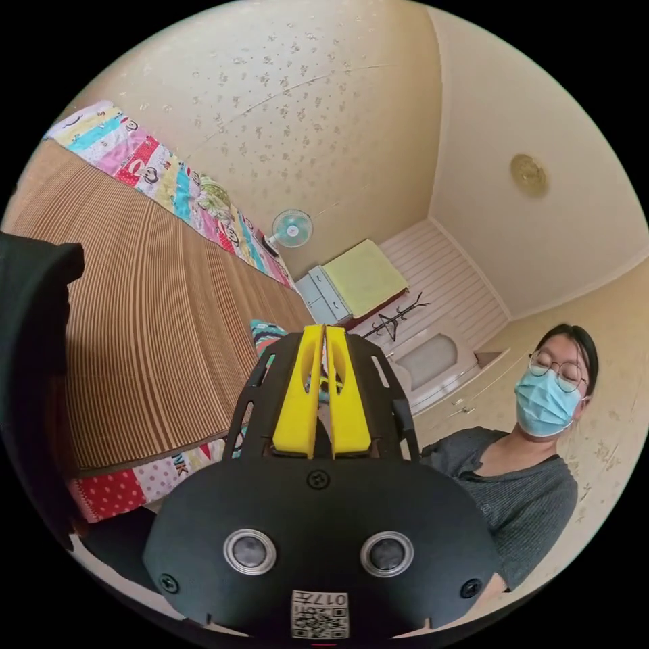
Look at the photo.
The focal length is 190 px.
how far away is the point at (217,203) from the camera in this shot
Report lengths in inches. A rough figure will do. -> 42 inches
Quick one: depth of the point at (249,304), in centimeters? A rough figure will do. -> 90 centimeters
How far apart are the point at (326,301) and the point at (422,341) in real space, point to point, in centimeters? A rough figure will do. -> 174 centimeters
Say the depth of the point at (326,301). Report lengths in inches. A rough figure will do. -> 116 inches
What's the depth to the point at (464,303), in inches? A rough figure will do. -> 110 inches
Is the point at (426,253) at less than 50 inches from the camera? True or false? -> False
